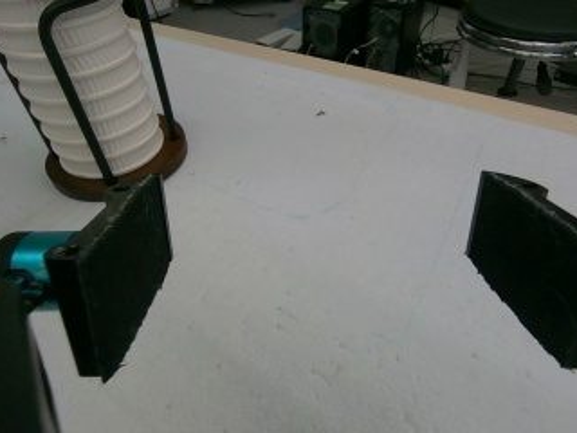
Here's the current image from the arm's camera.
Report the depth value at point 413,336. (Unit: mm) 200 mm
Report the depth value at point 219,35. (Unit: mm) 2346 mm
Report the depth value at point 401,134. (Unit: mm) 330 mm
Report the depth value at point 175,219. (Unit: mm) 265 mm
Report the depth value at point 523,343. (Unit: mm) 196 mm
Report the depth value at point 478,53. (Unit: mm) 1954 mm
